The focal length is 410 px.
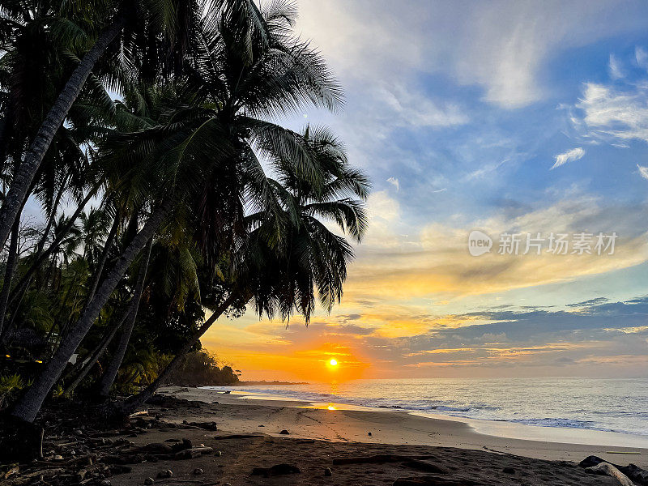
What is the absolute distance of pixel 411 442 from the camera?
11797 mm

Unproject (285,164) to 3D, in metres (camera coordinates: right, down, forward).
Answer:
(-1.24, -2.53, 13.34)

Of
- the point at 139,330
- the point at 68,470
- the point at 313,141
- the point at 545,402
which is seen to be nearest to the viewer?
the point at 68,470

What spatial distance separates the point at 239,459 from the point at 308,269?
306 inches

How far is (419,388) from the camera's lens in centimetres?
6762

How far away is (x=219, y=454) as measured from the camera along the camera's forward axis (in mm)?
7348

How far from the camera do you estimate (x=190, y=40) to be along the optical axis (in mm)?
9852

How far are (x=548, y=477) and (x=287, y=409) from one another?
58.6 ft

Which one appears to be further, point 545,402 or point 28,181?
point 545,402

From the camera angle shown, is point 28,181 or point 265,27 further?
point 265,27

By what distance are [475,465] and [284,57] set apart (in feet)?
31.7

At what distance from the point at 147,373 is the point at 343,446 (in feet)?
59.5

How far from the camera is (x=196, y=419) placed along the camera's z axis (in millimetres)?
14656

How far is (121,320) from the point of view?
46.9 ft

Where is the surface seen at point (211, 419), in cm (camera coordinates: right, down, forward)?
(-404, 638, 1489)

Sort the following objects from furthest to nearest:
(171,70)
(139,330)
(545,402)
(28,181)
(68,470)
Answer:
(545,402) > (139,330) > (171,70) > (28,181) > (68,470)

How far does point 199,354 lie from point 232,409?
6050 cm

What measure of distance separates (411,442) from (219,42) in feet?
39.4

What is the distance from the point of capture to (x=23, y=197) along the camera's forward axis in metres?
7.03

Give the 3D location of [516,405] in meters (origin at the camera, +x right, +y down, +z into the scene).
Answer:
(14.60, 12.32, 31.34)

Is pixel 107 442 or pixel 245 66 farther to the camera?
pixel 245 66

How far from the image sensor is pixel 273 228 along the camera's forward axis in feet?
33.6

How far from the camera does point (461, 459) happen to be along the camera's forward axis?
7.65 metres
